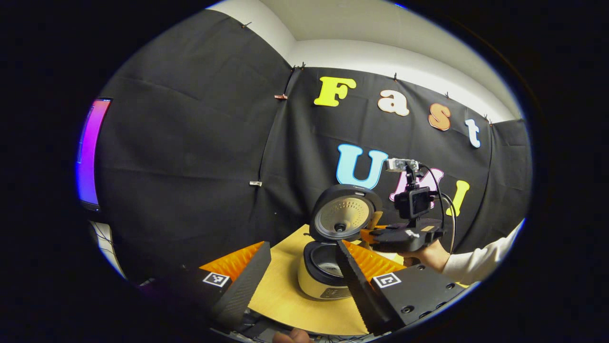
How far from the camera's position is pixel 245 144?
88.0 cm

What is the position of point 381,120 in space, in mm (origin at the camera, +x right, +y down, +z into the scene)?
(521, -418, 888)

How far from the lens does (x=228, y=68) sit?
0.558 meters

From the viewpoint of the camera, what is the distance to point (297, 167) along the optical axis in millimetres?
1057

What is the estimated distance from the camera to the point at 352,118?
3.126 feet

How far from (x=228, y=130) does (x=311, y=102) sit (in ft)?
2.188

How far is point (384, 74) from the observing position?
2.852 ft

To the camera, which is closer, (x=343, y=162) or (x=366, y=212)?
(x=366, y=212)

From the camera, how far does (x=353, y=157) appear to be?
3.122 feet

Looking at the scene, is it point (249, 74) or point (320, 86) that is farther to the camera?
point (320, 86)

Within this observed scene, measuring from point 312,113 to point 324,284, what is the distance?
1.122m

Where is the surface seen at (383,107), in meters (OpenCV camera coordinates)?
(0.554, -0.534, 0.875)

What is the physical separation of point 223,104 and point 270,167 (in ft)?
1.964

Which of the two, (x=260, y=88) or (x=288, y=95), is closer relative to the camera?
(x=260, y=88)

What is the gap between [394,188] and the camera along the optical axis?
861 mm

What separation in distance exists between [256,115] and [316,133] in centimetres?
43.6

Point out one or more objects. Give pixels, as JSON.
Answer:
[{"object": "glowing screen", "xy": [90, 152]}]

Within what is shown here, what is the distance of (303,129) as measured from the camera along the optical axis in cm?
105.1
